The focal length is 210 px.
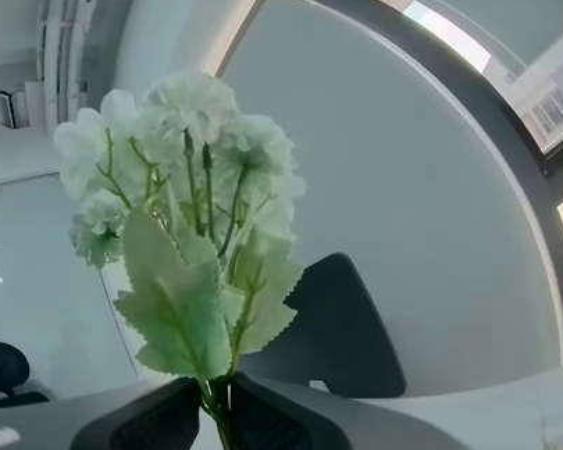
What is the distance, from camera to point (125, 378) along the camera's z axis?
25.28 inches

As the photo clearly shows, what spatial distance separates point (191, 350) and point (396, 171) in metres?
0.437

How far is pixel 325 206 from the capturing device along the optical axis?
49.2cm

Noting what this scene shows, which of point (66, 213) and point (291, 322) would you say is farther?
point (66, 213)

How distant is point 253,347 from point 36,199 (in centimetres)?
162.6

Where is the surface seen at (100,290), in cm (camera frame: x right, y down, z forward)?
(-93.4, 31.4, 79.6)

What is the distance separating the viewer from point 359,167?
0.438 metres

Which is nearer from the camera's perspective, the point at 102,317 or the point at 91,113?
the point at 91,113

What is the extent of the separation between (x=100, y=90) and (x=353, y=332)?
7.975 ft

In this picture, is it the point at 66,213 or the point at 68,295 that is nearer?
the point at 68,295

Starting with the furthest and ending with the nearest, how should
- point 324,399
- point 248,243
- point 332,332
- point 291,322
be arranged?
point 291,322 → point 332,332 → point 248,243 → point 324,399

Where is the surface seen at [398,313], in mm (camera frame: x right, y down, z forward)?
(247, 166, 401)

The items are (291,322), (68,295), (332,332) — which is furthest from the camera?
(68,295)

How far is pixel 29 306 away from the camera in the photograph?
0.495 metres

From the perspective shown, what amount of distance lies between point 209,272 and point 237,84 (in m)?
0.700

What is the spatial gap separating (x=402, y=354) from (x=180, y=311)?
1.635 ft

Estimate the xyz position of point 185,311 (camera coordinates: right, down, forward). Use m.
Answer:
(-0.039, 0.036, 0.076)

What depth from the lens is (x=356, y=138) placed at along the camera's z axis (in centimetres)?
43.3

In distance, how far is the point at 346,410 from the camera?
0.192ft

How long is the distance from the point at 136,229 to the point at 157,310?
36mm

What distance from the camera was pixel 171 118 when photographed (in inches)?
3.50

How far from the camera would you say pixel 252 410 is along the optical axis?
0.066 meters

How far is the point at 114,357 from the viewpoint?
2.181 ft
